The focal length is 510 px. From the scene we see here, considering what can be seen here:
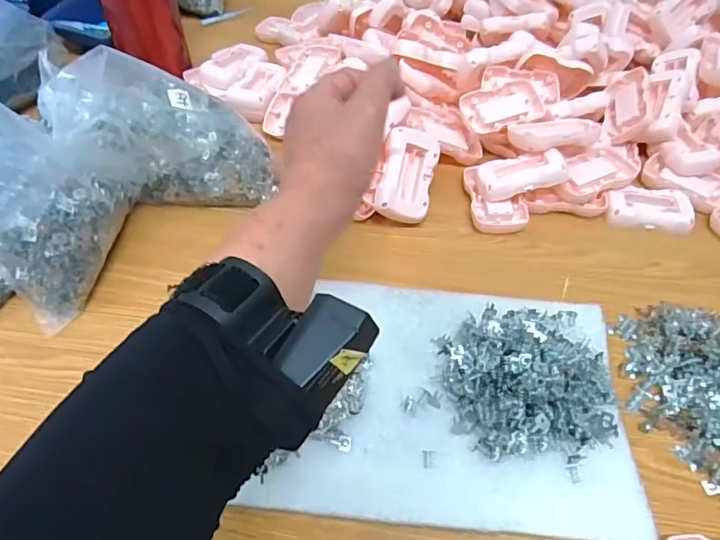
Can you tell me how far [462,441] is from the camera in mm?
352

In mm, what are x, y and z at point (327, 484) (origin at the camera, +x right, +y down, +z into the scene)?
(-21, 141, 338)

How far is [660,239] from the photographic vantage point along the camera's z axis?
1.647 ft

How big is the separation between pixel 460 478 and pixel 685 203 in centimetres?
37.8

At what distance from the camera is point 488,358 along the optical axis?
0.374 m

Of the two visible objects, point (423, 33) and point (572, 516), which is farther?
point (423, 33)

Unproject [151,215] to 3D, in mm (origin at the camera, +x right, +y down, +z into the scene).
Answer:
(-207, -55, 520)

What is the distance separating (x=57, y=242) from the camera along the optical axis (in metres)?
0.415

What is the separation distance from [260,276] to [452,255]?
275 millimetres

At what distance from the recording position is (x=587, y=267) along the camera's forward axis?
1.573 feet

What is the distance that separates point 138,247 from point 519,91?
44.1cm

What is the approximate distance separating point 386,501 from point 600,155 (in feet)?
1.411

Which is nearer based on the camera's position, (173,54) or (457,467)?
(457,467)

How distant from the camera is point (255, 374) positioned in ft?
0.735

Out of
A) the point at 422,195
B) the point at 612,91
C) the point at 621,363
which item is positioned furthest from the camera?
the point at 612,91

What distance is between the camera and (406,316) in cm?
42.6

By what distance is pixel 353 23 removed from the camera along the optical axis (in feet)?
2.298

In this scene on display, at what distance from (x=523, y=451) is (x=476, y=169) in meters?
0.294

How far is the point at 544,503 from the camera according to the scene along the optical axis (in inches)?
13.05

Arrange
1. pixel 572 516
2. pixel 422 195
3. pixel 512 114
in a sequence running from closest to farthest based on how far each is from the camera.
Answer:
pixel 572 516 < pixel 422 195 < pixel 512 114

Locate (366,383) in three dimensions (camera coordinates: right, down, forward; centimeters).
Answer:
(0.6, 8.5, 38.4)

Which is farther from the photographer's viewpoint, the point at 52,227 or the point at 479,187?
the point at 479,187

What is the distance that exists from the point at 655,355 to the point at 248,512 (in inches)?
12.90
